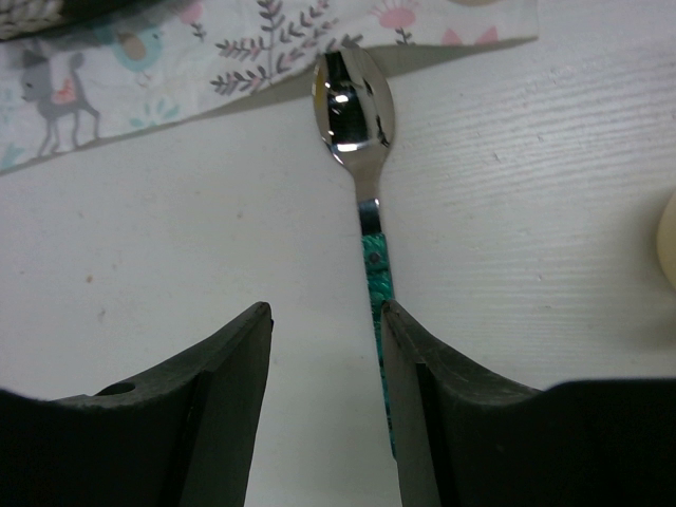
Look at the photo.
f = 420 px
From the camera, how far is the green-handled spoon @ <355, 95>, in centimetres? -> 20.4 centimetres.
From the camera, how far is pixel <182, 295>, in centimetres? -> 26.2 centimetres.
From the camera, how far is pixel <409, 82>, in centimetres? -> 21.7 centimetres.
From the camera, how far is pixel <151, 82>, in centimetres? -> 27.2 centimetres.
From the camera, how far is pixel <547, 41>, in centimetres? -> 19.5 centimetres.
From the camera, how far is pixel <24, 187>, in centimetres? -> 31.4 centimetres.
